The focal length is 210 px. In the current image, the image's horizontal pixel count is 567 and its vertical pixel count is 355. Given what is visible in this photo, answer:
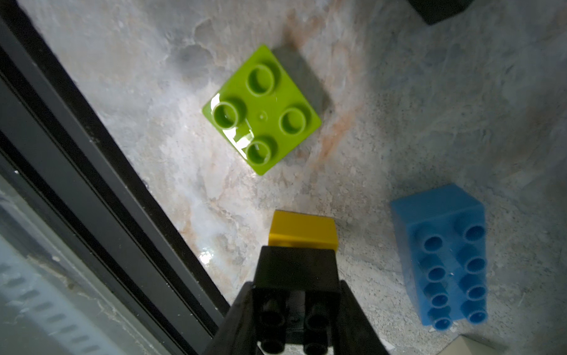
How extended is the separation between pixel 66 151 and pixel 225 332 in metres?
0.110

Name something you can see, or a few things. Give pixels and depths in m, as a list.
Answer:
- black brick (296, 269): 0.083 m

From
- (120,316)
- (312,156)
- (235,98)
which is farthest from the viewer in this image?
(120,316)

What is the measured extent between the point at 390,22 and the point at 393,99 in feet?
0.085

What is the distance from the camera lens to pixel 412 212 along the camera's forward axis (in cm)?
9.1

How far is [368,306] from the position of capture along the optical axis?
13.6cm

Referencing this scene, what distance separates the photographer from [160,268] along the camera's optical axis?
132 millimetres

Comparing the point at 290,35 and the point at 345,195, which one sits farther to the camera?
the point at 345,195

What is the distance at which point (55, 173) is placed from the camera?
10.9cm

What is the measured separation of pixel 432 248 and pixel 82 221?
175 mm

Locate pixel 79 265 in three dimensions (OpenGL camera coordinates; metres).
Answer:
(-0.120, -0.048, -0.131)

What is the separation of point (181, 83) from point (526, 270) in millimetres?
205

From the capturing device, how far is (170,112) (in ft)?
0.304

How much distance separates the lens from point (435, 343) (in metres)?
0.148

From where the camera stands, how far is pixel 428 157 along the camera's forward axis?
94mm

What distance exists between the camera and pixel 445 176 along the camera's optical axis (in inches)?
3.82

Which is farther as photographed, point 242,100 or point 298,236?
point 298,236

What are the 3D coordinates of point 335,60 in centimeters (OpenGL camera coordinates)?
(2.1, 4.3, -8.0)
